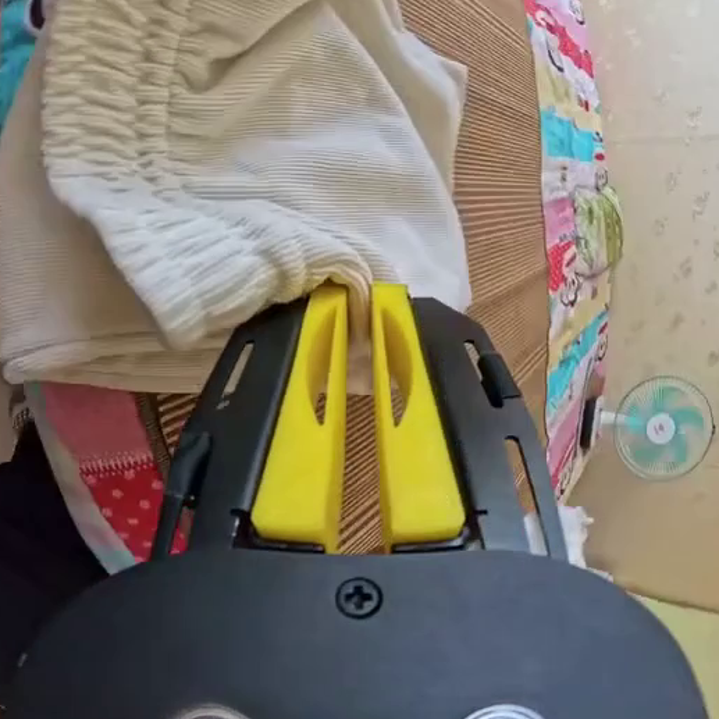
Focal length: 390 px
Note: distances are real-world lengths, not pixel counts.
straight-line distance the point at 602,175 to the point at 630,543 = 1.83 m.
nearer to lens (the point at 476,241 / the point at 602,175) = The point at 476,241.
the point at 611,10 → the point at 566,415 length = 1.70 m.
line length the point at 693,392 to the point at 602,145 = 1.08 m.
